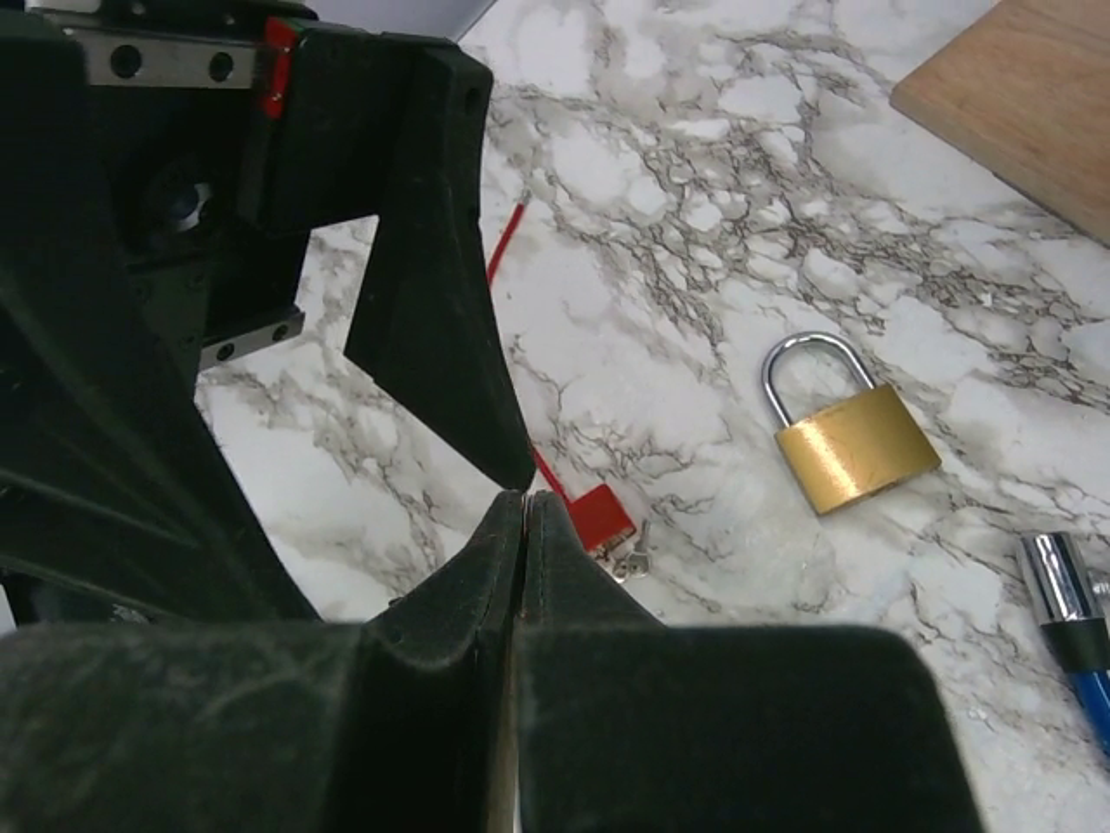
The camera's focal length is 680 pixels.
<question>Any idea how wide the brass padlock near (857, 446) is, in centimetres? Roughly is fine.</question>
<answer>6 centimeters</answer>
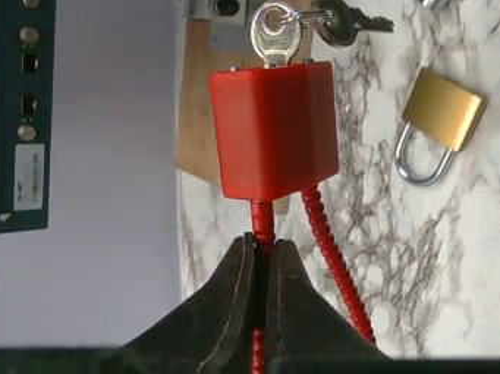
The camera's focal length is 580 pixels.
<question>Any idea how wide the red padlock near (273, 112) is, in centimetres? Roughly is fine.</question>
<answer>3 centimeters</answer>
